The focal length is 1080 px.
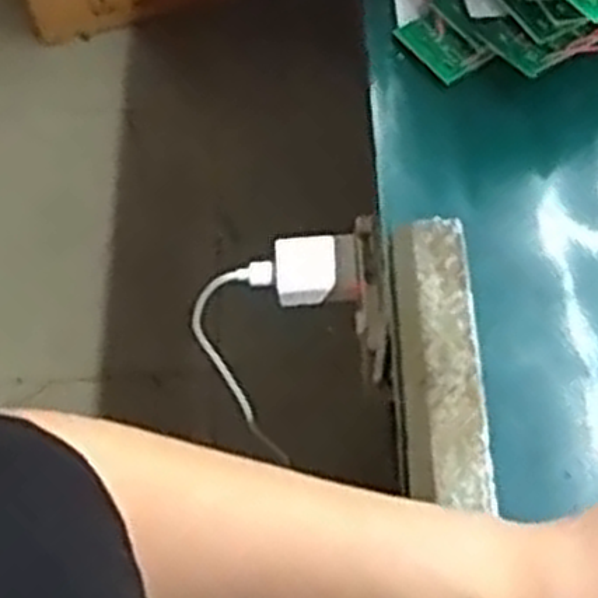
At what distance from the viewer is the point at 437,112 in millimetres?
616

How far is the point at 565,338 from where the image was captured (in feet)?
1.837

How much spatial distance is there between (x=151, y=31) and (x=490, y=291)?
134.1cm

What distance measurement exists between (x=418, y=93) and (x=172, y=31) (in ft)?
4.068

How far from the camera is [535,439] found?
0.519 m

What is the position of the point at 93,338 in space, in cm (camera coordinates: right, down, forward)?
(-24.3, 4.4, 135.5)

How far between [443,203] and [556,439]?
14.6 cm

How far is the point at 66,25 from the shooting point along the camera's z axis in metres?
1.490

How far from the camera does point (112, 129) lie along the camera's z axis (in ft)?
4.787

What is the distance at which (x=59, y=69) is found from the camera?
1.488 metres

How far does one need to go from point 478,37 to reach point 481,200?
0.332 ft

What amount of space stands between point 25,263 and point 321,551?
1.049 meters

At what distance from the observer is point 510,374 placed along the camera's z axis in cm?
53.8

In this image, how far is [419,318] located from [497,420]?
0.204 feet

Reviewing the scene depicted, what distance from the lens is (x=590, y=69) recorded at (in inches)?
24.49

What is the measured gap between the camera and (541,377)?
541 millimetres

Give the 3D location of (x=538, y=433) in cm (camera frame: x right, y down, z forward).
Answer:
(11.5, 6.5, 52.1)

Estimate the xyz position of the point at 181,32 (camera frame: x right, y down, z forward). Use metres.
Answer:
(-0.194, -0.440, 1.786)
